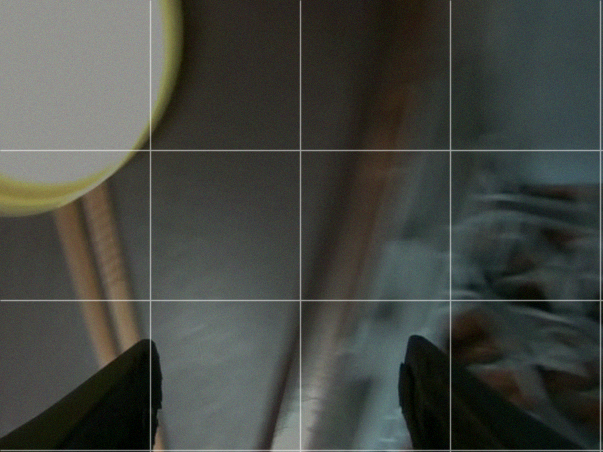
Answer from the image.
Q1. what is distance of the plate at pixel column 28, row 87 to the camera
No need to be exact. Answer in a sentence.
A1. The distance between the lens and the plate at pixel column 28, row 87 is 0.24 metres.

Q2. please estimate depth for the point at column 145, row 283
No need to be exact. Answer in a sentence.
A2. The photo places the point at column 145, row 283 at a depth of 0.26 metres.

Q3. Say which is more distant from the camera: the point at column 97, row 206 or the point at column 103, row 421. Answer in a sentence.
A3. From the camera's viewpoint, the farther of the point at column 97, row 206 and the point at column 103, row 421 is the point at column 97, row 206.

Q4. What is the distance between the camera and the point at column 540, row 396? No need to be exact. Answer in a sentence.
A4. The z-distance from the camera to the point at column 540, row 396 is 0.25 metres.

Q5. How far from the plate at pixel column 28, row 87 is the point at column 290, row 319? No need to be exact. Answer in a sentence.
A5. The distance from the point at column 290, row 319 to the plate at pixel column 28, row 87 is 0.22 metres.

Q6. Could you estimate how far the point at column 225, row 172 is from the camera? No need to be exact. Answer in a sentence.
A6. The range from the camera to the point at column 225, row 172 is 0.25 metres.

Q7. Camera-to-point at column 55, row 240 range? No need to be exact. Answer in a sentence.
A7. Looking through the camera, the point at column 55, row 240 is about 0.26 metres away.

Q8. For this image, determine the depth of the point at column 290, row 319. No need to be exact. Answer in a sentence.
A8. The point at column 290, row 319 appears at a camera distance of 0.26 metres.

